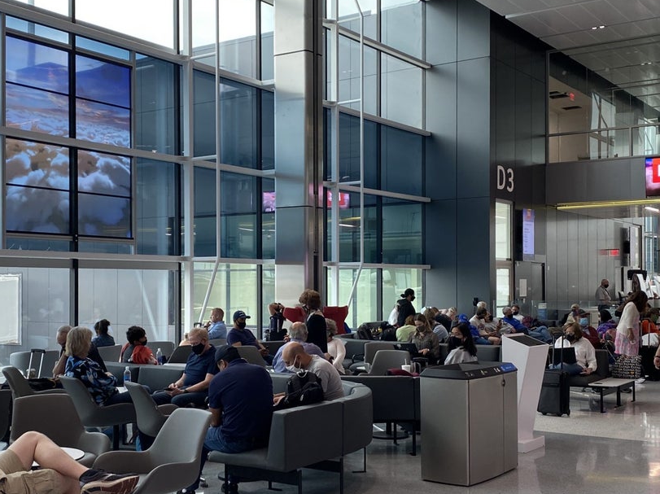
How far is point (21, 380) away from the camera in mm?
7099

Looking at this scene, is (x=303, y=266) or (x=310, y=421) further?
(x=303, y=266)

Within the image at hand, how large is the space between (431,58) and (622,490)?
50.9ft

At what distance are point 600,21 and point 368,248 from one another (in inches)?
297

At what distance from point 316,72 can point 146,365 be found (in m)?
7.29

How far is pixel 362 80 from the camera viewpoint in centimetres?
1751

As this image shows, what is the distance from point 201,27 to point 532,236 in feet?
36.3

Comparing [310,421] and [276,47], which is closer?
[310,421]

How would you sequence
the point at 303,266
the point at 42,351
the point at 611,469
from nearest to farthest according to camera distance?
the point at 611,469, the point at 42,351, the point at 303,266

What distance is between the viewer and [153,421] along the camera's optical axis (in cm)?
626

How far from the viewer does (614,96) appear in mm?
21787

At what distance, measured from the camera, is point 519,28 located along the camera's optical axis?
21.0 meters

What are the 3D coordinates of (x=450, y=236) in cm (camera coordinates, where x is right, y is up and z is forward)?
(289, 24, 2002)

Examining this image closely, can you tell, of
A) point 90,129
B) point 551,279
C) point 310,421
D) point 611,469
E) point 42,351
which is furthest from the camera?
point 551,279

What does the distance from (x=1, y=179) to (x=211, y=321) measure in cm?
333

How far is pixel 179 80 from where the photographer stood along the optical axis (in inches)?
531

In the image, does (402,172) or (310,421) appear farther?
(402,172)

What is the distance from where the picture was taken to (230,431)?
5.72 metres

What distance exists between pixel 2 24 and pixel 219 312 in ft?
15.3

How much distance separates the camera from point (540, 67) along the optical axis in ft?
72.8

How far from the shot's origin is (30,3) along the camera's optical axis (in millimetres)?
11182

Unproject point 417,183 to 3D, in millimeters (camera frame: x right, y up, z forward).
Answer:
(2109, 1533, 20288)

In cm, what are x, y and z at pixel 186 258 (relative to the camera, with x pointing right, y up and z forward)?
(-231, -19, 1328)
